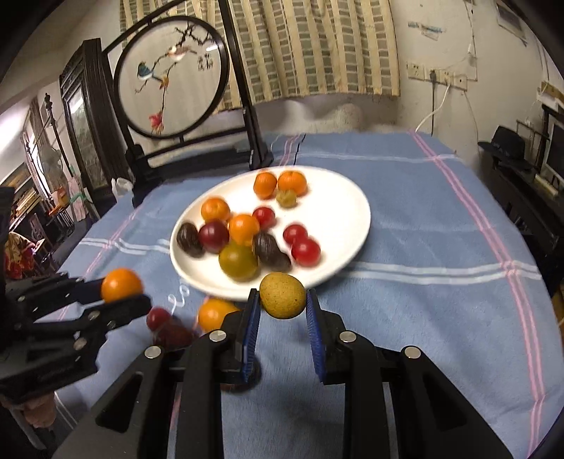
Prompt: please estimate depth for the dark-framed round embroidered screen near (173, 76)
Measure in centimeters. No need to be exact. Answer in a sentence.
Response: The dark-framed round embroidered screen near (173, 76) appears at a camera distance of 31cm.

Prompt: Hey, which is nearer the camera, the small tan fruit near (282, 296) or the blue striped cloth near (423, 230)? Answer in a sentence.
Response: Out of the small tan fruit near (282, 296) and the blue striped cloth near (423, 230), closest to the camera is the small tan fruit.

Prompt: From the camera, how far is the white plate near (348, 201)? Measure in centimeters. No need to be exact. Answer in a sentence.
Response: In this image, the depth of the white plate near (348, 201) is roughly 28cm.

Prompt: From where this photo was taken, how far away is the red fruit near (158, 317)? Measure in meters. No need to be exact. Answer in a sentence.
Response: The camera sees the red fruit near (158, 317) at a depth of 0.18m.

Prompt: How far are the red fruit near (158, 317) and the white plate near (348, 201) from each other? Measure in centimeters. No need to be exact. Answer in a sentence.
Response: Measured point to point, the red fruit near (158, 317) and the white plate near (348, 201) are 27cm apart.

